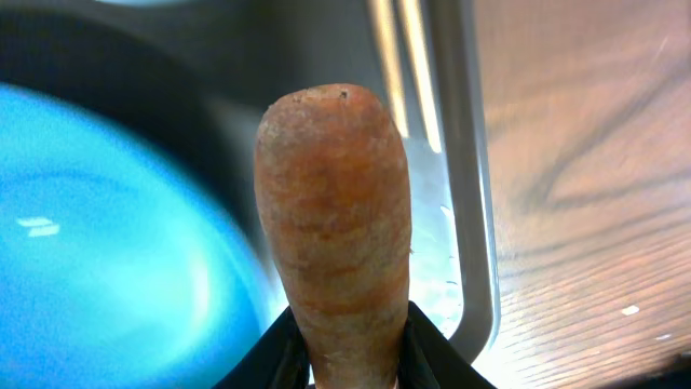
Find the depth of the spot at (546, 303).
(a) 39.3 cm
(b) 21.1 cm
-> b
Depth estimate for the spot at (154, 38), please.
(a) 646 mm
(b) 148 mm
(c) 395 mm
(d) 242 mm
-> b
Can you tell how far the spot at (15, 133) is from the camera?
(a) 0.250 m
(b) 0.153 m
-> b
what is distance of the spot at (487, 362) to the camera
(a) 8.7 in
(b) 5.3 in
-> a
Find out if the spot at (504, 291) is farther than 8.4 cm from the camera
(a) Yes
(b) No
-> a
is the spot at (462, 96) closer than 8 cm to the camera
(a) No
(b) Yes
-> a
